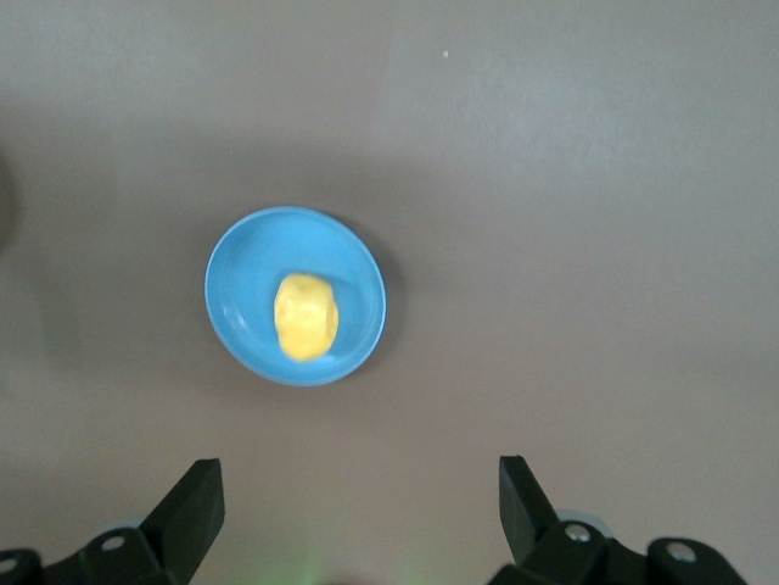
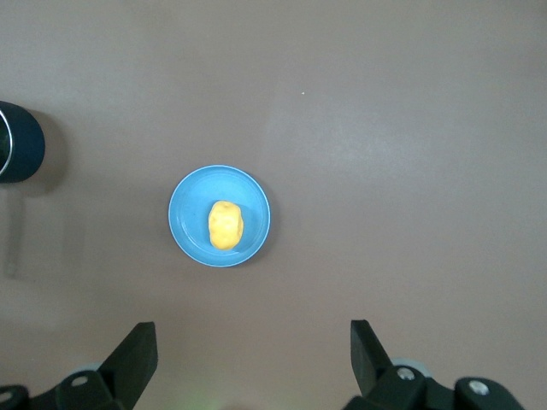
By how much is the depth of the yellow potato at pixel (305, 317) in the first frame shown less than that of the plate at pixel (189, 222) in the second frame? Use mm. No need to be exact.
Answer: 186
